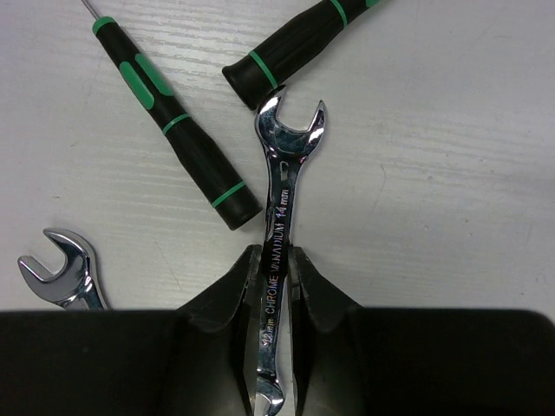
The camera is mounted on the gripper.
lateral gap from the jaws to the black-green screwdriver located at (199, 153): Left by 0.03 metres.
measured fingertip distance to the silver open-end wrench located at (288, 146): 0.05 metres.
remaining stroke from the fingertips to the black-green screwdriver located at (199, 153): 0.02 metres.
